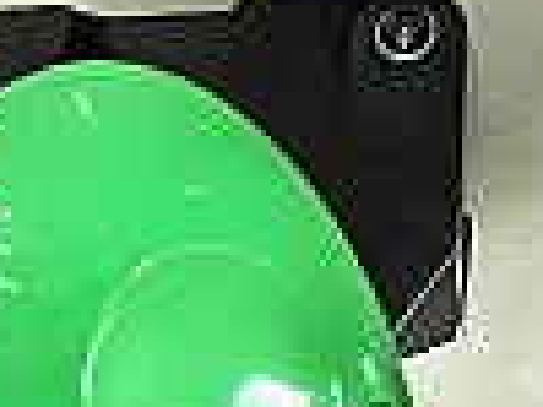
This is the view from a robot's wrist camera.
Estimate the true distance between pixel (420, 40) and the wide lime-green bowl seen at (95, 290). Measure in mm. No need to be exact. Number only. 359
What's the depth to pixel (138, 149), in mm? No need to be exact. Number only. 171
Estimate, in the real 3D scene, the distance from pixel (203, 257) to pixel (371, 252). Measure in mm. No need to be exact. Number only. 247
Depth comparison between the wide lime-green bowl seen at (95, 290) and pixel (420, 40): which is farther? pixel (420, 40)
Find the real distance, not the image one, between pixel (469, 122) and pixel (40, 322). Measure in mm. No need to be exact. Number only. 630
